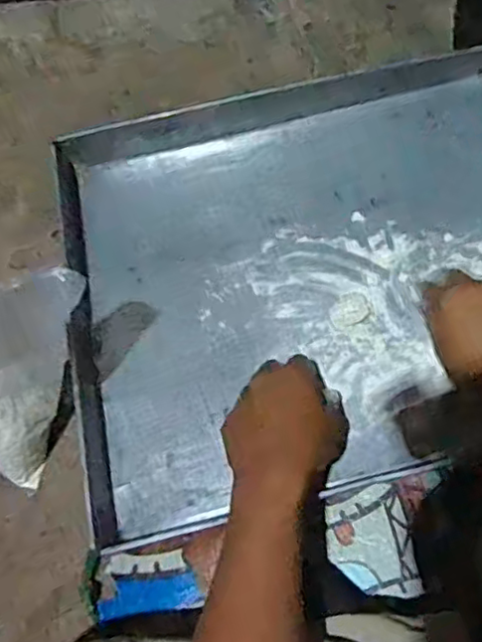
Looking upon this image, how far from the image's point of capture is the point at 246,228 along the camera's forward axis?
66.5cm

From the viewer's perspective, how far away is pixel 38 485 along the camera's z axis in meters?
0.61

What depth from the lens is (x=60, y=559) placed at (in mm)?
590

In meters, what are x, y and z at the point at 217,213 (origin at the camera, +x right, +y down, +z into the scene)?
(-0.019, -0.112, 0.677)

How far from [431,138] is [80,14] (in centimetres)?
45.6

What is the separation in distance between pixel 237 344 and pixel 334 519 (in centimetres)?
18.6

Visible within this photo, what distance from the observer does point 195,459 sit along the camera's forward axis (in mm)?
589

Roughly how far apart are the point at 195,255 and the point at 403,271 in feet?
0.69

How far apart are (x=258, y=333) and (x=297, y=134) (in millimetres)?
235

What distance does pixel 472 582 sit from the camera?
50.0 centimetres

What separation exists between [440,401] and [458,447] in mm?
44

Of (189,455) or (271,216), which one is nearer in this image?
(189,455)

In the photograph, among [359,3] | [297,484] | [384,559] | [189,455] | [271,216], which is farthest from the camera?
[359,3]

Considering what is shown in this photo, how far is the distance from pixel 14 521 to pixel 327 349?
0.31 meters

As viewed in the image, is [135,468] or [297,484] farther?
[135,468]

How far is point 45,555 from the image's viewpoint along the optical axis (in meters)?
0.59

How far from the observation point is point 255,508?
1.386 ft

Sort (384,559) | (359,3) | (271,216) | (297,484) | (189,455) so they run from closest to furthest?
(297,484), (384,559), (189,455), (271,216), (359,3)

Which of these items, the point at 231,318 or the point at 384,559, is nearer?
the point at 384,559

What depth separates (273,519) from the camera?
16.25 inches

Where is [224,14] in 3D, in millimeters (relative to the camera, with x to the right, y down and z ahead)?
(-15, -371, 783)

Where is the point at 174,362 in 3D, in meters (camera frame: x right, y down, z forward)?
(-0.057, 0.039, 0.629)

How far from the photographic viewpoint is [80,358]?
2.075 feet
